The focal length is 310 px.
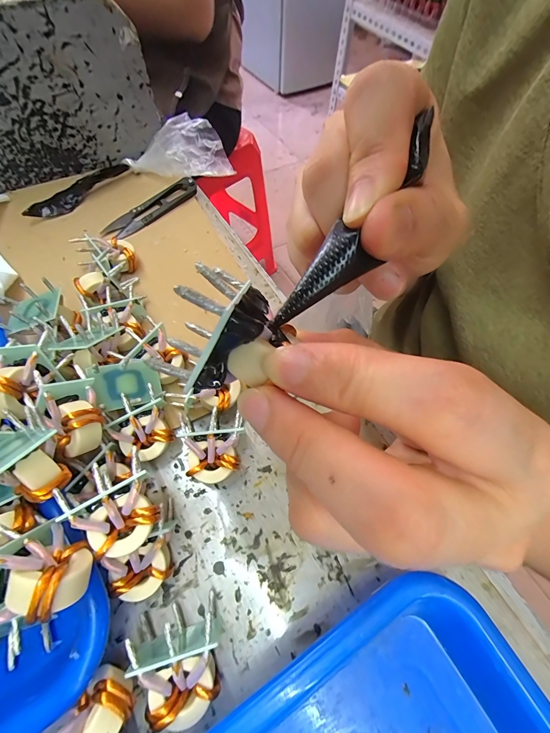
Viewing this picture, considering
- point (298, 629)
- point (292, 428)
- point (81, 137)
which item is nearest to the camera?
point (292, 428)

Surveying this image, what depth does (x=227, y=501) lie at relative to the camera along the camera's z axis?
189 mm

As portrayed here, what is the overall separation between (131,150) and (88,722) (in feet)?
1.441

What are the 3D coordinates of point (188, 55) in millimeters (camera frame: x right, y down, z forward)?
(-151, -545, 550)

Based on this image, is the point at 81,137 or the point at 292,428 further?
the point at 81,137

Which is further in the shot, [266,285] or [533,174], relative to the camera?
[266,285]

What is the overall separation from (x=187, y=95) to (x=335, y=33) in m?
1.779

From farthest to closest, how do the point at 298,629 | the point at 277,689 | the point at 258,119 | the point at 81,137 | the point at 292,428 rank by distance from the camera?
the point at 258,119 > the point at 81,137 > the point at 298,629 > the point at 277,689 > the point at 292,428

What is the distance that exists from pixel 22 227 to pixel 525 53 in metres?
0.377

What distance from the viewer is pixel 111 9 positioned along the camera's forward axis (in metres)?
0.255

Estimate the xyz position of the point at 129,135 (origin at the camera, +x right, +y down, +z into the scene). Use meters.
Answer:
(-0.152, -0.241, 0.328)

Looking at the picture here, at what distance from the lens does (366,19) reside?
85.7cm

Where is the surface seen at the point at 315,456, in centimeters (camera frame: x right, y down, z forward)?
(0.9, 1.9, 6.8)

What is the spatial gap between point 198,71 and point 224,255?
21.20 inches

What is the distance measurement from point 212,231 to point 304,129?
6.041ft

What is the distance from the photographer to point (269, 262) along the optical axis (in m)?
1.197

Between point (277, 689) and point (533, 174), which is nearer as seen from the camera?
point (277, 689)

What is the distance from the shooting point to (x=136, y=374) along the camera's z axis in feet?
0.641

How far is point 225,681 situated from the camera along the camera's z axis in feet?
0.493

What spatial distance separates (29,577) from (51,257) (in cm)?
25.8

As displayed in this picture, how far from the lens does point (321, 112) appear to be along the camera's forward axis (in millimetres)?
1752

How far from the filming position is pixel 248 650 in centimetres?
15.6

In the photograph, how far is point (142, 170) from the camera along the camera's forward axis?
0.327 meters
